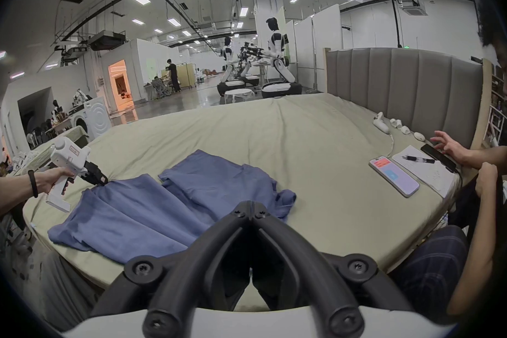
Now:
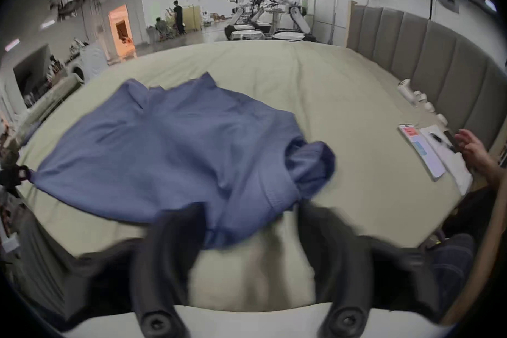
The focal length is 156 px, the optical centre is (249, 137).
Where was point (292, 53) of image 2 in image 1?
[277, 113]
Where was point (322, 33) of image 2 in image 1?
[307, 78]
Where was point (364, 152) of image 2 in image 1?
[334, 194]
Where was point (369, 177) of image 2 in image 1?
[338, 212]
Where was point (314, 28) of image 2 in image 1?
[299, 74]
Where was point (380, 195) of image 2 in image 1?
[348, 223]
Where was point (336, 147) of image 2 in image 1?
[311, 195]
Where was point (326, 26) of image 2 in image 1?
[309, 70]
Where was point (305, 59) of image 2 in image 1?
[289, 118]
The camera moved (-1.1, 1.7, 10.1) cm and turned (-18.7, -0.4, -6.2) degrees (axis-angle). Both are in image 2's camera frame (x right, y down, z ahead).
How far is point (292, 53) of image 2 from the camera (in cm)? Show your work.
Match in image 1: (277, 113)
Lens distortion: too large to triangulate
Depth ≈ 59.4 cm
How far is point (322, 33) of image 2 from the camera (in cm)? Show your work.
Match in image 1: (307, 78)
Lens distortion: too large to triangulate
Depth ≈ 283.4 cm
